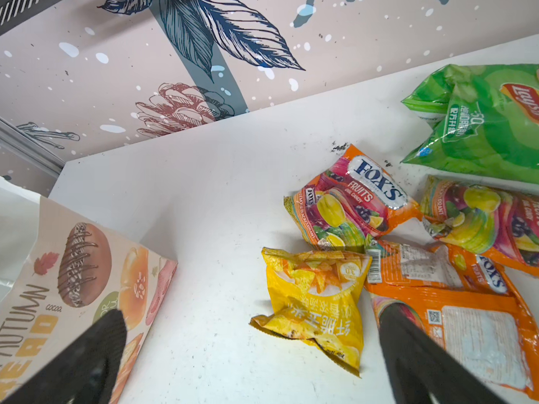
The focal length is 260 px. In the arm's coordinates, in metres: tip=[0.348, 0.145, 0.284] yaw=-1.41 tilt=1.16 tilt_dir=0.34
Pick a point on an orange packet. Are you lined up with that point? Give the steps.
Orange packet: at (460, 326)
Going straight down, the gripper lands at: (340, 362)
Gap right in the image ~ 0.118 m
Gap up in the image ~ 0.021 m
Image right, in the arm's axes = (cos(yaw), sin(yaw)) = (cos(-1.41), sin(-1.41)) = (0.160, -0.987)
Image up, in the arm's axes = (-sin(yaw), cos(yaw)) = (0.987, 0.160)
Move = gap right * image right + gap up * image up = 0.118 * (0.160, -0.987) + 0.021 * (0.987, 0.160) = (0.040, -0.113) m
Goal = tip + move = (0.348, 0.145) + (0.040, -0.113) = (0.388, 0.032) m
Length of the move = sqrt(0.040**2 + (-0.113)**2) = 0.120 m
Lined up (within 0.02 m)? 0.120 >= 0.02, so no
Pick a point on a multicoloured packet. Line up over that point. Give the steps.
Multicoloured packet: at (352, 203)
Going straight down, the gripper lands at: (340, 362)
Gap right in the image ~ 0.053 m
Gap up in the image ~ 0.160 m
Image right, in the arm's axes = (cos(yaw), sin(yaw)) = (cos(-1.41), sin(-1.41)) = (0.160, -0.987)
Image up, in the arm's axes = (-sin(yaw), cos(yaw)) = (0.987, 0.160)
Move = gap right * image right + gap up * image up = 0.053 * (0.160, -0.987) + 0.160 * (0.987, 0.160) = (0.166, -0.027) m
Goal = tip + move = (0.348, 0.145) + (0.166, -0.027) = (0.514, 0.118) m
Length of the move = sqrt(0.166**2 + (-0.027)**2) = 0.168 m
Lined up to begin with (within 0.02 m)? 0.168 >= 0.02, so no
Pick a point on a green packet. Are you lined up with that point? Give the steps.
Green packet: at (508, 127)
Going straight down, the gripper lands at: (340, 362)
Gap right in the image ~ 0.221 m
Gap up in the image ~ 0.181 m
Image right, in the arm's axes = (cos(yaw), sin(yaw)) = (cos(-1.41), sin(-1.41)) = (0.160, -0.987)
Image up, in the arm's axes = (-sin(yaw), cos(yaw)) = (0.987, 0.160)
Move = gap right * image right + gap up * image up = 0.221 * (0.160, -0.987) + 0.181 * (0.987, 0.160) = (0.214, -0.189) m
Goal = tip + move = (0.348, 0.145) + (0.214, -0.189) = (0.562, -0.044) m
Length of the move = sqrt(0.214**2 + (-0.189)**2) = 0.286 m
Lined up (within 0.02 m)? 0.286 >= 0.02, so no
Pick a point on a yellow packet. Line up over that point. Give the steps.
Yellow packet: at (317, 297)
Going straight down, the gripper lands at: (340, 362)
Gap right in the image ~ -0.010 m
Gap up in the image ~ 0.055 m
Image right, in the arm's axes = (cos(yaw), sin(yaw)) = (cos(-1.41), sin(-1.41)) = (0.160, -0.987)
Image up, in the arm's axes = (-sin(yaw), cos(yaw)) = (0.987, 0.160)
Move = gap right * image right + gap up * image up = -0.010 * (0.160, -0.987) + 0.055 * (0.987, 0.160) = (0.053, 0.019) m
Goal = tip + move = (0.348, 0.145) + (0.053, 0.019) = (0.401, 0.164) m
Length of the move = sqrt(0.053**2 + 0.019**2) = 0.056 m
Lined up to begin with (within 0.02 m)? 0.056 >= 0.02, so no
